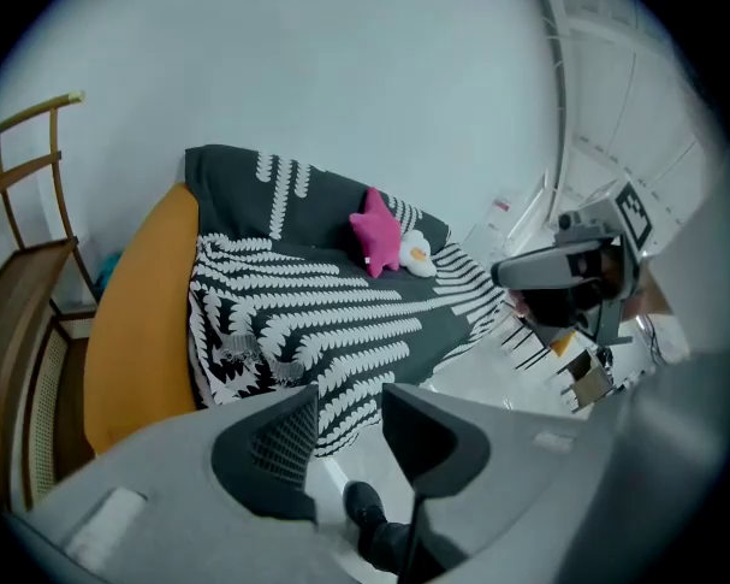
Query: Ranking the spot at pixel <452, 204> and the spot at pixel <401, 428> by distance from the camera, which comes out farther? Reply in plain English.
Result: I think the spot at pixel <452, 204>.
Query: how far away is the spot at pixel <446, 208> from the camera in this shot
Reply in plain English.
Result: 123.2 cm or so.
Query: So how far away from us is the spot at pixel <373, 193> in this picture? Reply in plain English.
Result: It's roughly 70.7 cm from the lens.
Query: Could you figure out which of the spot at pixel <390, 418> and the spot at pixel <461, 416> is farther away? Reply in plain English.
Result: The spot at pixel <390, 418> is more distant.
